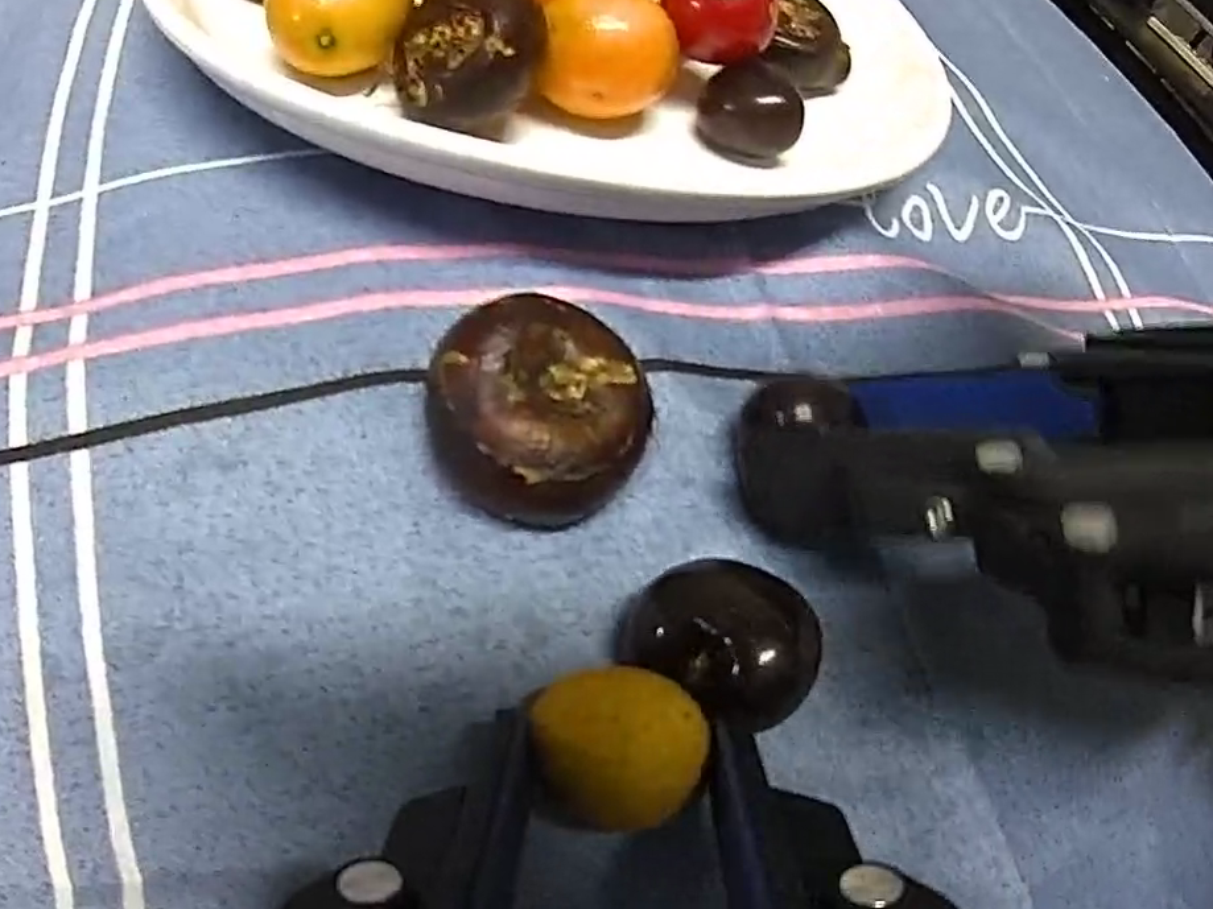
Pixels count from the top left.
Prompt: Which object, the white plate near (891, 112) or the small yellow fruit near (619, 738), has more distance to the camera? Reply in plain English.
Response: Given the white plate near (891, 112) and the small yellow fruit near (619, 738), the farther one from the lens is the white plate.

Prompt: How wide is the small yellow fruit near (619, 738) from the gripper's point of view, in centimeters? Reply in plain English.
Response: The breadth of the small yellow fruit near (619, 738) is about 2.5 centimeters.

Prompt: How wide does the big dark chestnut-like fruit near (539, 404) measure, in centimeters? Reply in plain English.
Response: The width across the big dark chestnut-like fruit near (539, 404) works out to 4.0 centimeters.

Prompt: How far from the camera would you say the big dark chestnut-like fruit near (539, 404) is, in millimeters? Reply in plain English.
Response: From the lens, the big dark chestnut-like fruit near (539, 404) is about 137 millimeters away.

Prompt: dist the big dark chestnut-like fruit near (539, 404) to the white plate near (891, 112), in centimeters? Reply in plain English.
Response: In the real scene, the big dark chestnut-like fruit near (539, 404) and the white plate near (891, 112) are separated by 16.9 centimeters, point to point.

